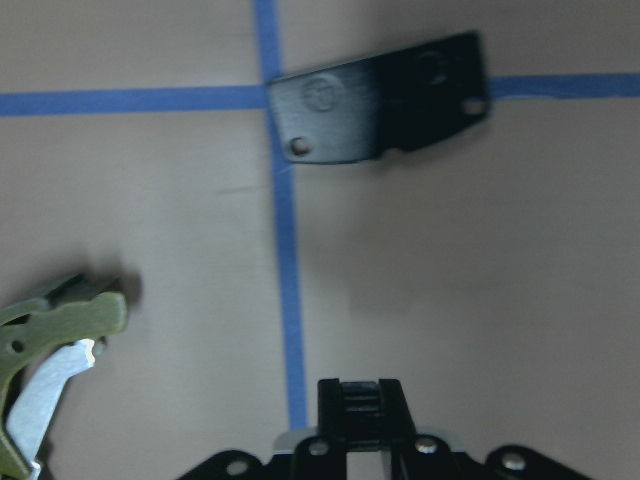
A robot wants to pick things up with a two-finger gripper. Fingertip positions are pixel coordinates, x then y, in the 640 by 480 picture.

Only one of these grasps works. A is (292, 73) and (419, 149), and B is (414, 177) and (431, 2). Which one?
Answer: B

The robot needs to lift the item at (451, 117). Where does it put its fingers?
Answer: [[363, 29], [392, 180]]

